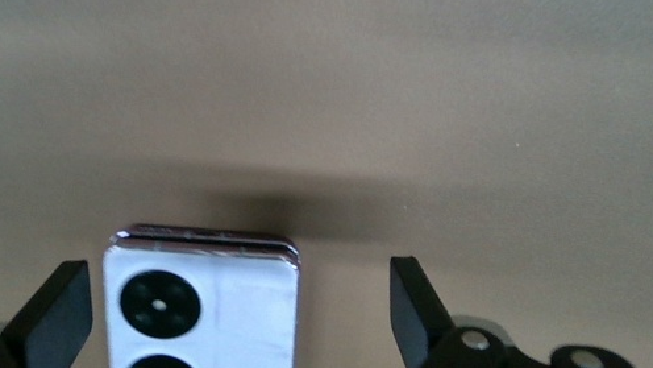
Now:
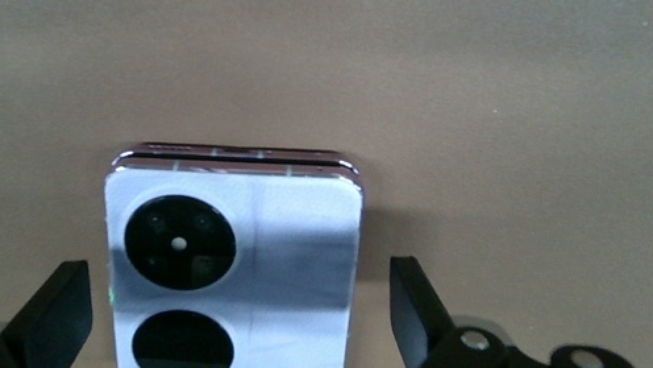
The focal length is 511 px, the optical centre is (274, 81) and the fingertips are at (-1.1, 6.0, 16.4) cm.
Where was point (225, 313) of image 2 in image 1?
[195, 357]
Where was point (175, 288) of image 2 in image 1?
[156, 337]
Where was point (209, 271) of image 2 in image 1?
[182, 325]
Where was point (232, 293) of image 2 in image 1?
[199, 342]
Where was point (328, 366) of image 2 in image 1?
out of view
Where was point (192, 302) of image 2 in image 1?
[170, 348]
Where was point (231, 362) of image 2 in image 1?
out of view
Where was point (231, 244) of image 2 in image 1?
[198, 306]
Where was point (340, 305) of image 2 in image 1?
[282, 355]
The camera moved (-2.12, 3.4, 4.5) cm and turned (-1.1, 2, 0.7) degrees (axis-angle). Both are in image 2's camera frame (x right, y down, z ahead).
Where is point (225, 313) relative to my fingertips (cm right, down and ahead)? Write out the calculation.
Same point in image 1: (195, 357)
Lens distortion: small
Corrected for the turn = (195, 357) rotated by (1.1, -2, -0.7) degrees = (181, 347)
Shift in x = 181 - 225 = -44 px
Pixels from centre = 181 - 274 = -93 px
Depth = (focal length · move right - pixels from centre · move ahead) / shift = (511 · (-2.12) - (-93) · 4.5) / (-44) = (-1083.32 - (-418.5)) / (-44) = -664.82 / (-44) = 15.1 cm
Right of the camera = (x - centre x) · depth / focal length = (225 - 274) · 15.1 / 511 = -1.4 cm
Down from the camera = (y - centre y) · depth / focal length = (313 - 81) · 15.1 / 511 = 6.9 cm
From the fingertips = (right, down, depth) - fingertips = (-1.4, 6.9, 15.1) - (-1.1, 6.0, 16.4) = (-0.3, 0.9, -1.3) cm
Is that point where the fingertips would close? yes
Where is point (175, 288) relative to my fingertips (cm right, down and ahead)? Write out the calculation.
Same point in image 1: (156, 337)
Lens distortion: too large to triangulate
Estimated depth ≈ 14.6 cm
Right of the camera = (x - centre x) · depth / focal length = (175 - 274) · 14.6 / 511 = -2.8 cm
Down from the camera = (y - centre y) · depth / focal length = (288 - 81) · 14.6 / 511 = 5.9 cm
From the fingertips = (right, down, depth) - fingertips = (-2.8, 5.9, 14.6) - (-1.1, 6.0, 16.4) = (-1.7, -0.1, -1.8) cm
Is that point where the fingertips would close? yes
